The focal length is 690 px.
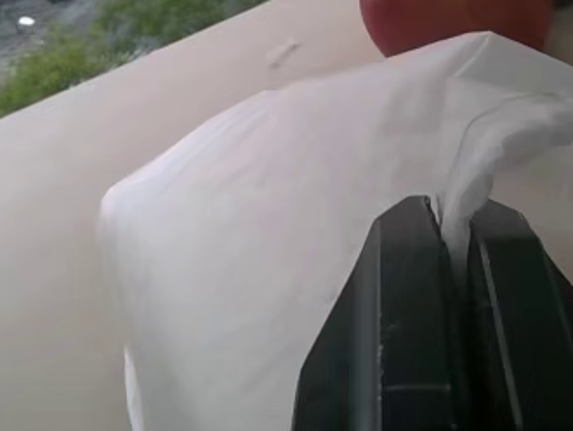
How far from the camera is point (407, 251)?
7.7 centimetres

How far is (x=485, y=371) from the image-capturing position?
0.065 m

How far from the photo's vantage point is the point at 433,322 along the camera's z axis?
6.6cm

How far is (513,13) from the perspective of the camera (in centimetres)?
28.7

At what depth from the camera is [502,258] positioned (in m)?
0.072

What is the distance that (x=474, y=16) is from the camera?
0.955 ft

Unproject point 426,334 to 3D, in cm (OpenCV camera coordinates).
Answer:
(1.3, 1.1, 6.5)

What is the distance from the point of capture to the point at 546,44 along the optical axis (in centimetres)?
33.4

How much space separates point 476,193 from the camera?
0.268 ft

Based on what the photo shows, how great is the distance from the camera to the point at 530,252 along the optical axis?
0.238ft
